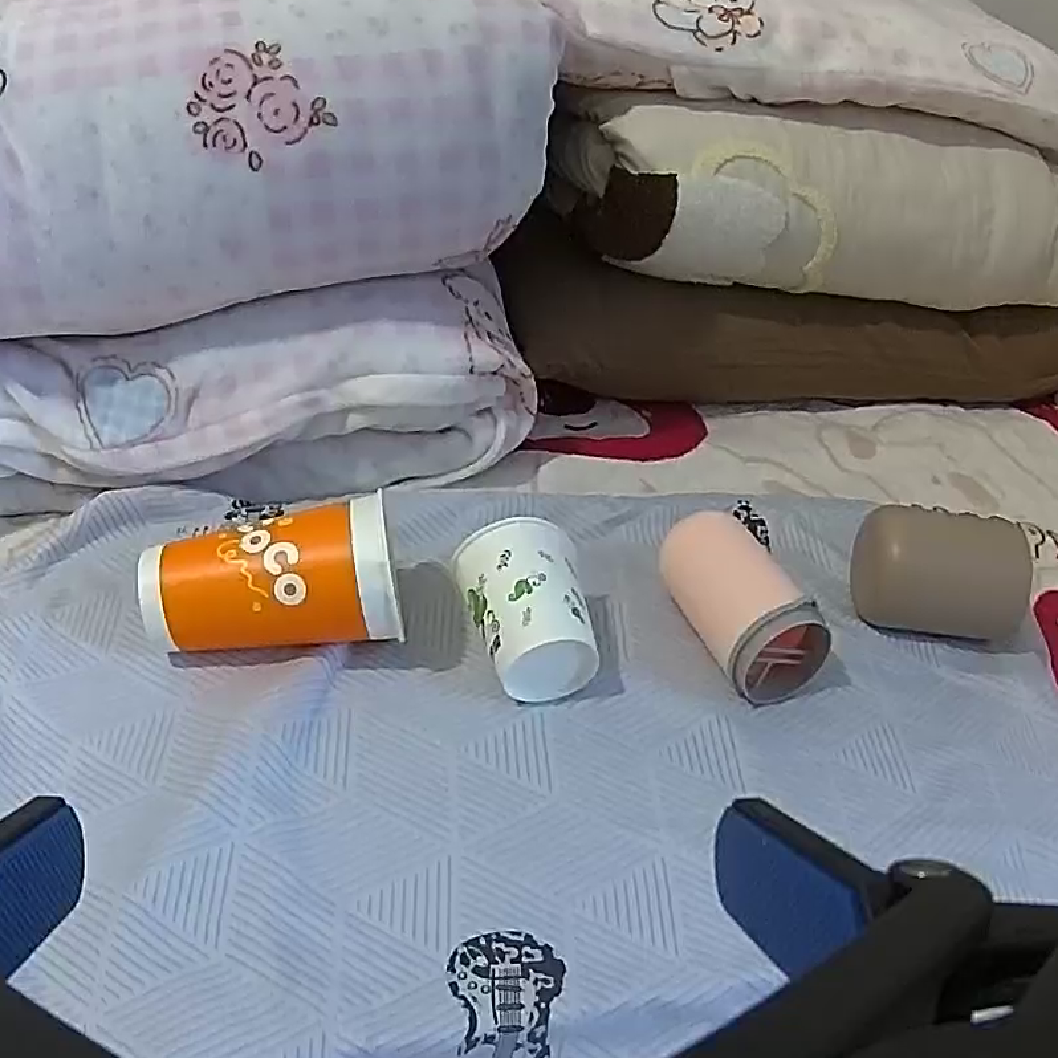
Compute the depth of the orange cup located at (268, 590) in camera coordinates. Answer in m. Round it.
0.50 m
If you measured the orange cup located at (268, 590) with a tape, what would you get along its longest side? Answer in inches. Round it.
5 in
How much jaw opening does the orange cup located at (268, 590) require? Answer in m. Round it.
0.07 m
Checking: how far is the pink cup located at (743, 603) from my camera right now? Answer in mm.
502 mm
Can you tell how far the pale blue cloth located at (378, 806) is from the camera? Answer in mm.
465 mm
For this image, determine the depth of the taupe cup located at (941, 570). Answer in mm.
519 mm
